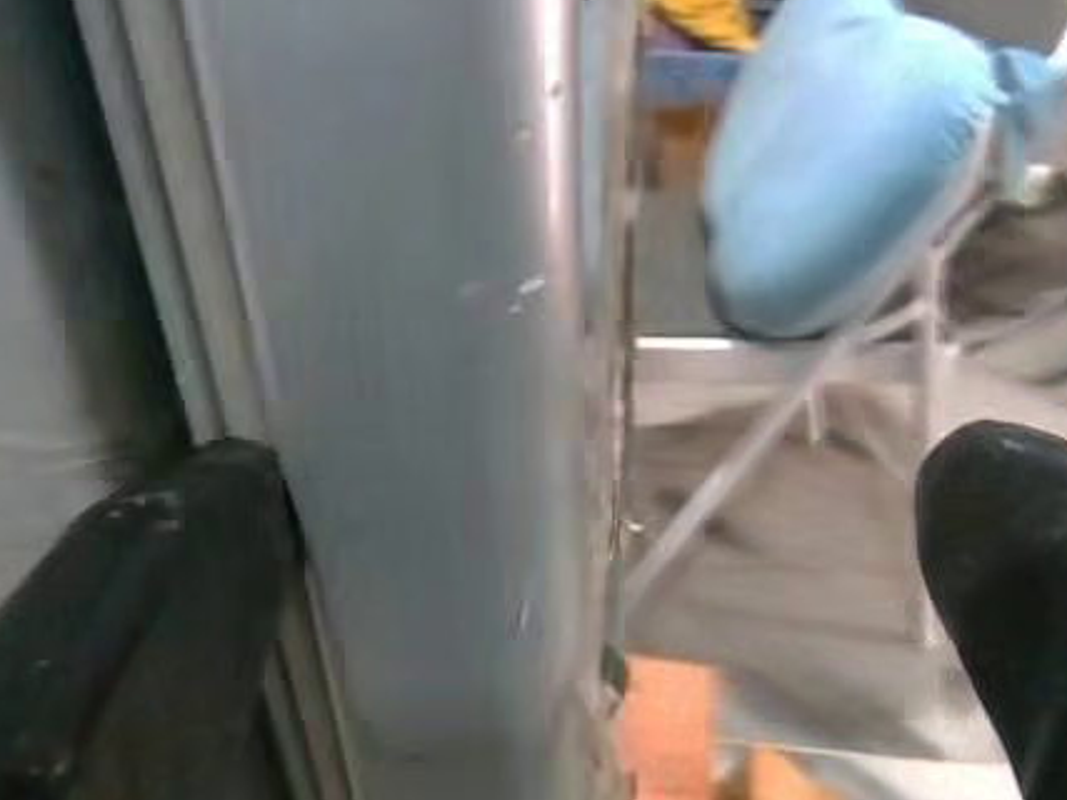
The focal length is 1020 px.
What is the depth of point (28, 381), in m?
0.087
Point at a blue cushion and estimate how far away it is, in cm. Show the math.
Location: (858, 108)
Edges: (737, 325), (914, 15)
Size in pixels = √((914 - 737)² + (325 - 15)²) = 357 px
Real size ≈ 30.2 cm
Distance = focal length × real size / size in pixels = 1020 × 30.2 / 357 = 86.3 cm
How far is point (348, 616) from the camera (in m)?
0.101
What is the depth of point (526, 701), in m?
0.118
